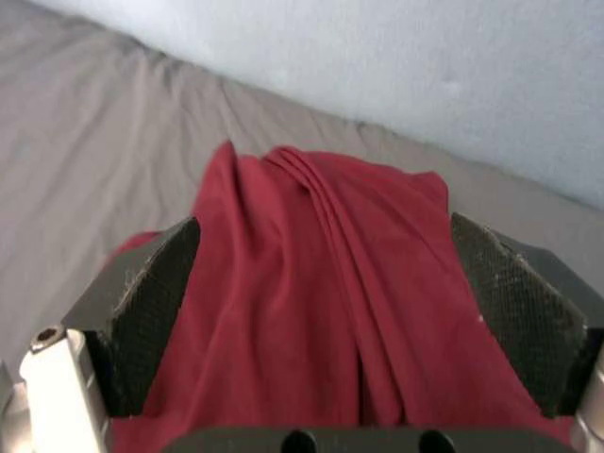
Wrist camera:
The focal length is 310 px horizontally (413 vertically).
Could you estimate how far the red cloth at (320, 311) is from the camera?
It's roughly 24.1 cm from the lens.

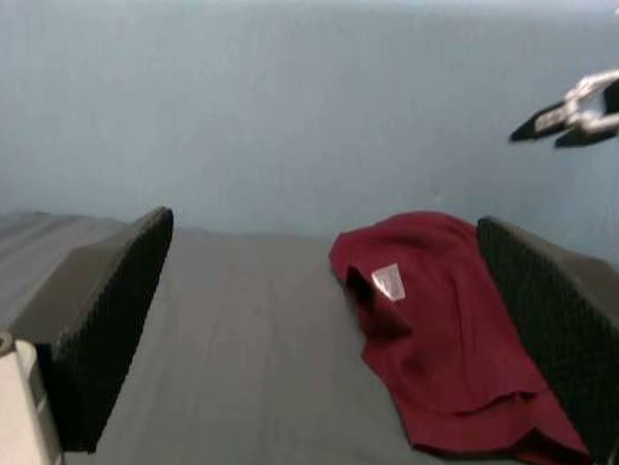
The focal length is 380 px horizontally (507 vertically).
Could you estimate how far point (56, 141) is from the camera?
It's roughly 52.2 cm from the lens.

